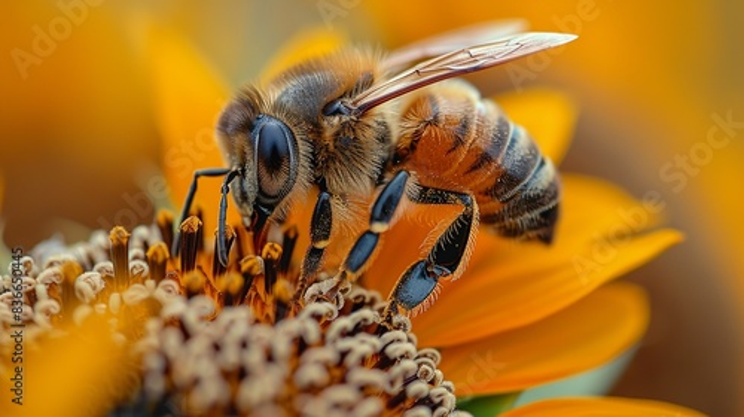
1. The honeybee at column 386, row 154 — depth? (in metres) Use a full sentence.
Measured from the camera, the honeybee at column 386, row 154 is 0.058 m away.
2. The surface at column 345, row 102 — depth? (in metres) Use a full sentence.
Measured from the camera, the surface at column 345, row 102 is 0.057 m away.
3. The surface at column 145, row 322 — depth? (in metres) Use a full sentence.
Measured from the camera, the surface at column 145, row 322 is 0.054 m away.
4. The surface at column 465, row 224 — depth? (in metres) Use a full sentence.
Measured from the camera, the surface at column 465, row 224 is 0.058 m away.
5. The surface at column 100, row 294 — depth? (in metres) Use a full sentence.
Measured from the camera, the surface at column 100, row 294 is 0.057 m away.
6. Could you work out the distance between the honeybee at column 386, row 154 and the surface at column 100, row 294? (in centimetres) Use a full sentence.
The surface at column 100, row 294 lies at a distance from the honeybee at column 386, row 154 of about 1.1 cm.
